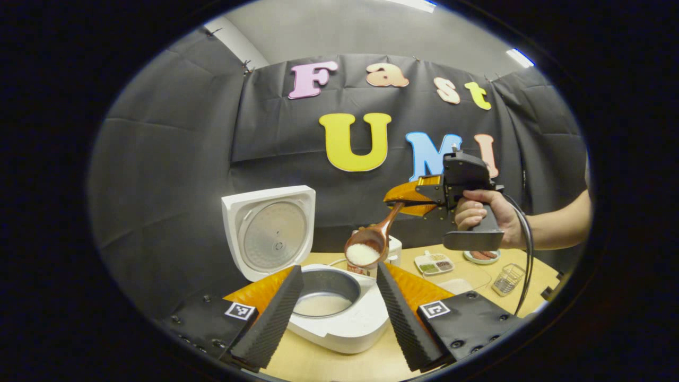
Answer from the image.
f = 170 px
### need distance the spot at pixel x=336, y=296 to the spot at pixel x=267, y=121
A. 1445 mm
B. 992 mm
B

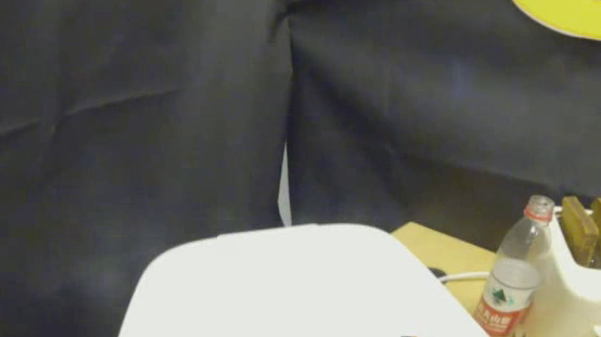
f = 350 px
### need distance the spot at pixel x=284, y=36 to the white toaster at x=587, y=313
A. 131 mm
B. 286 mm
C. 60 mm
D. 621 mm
D

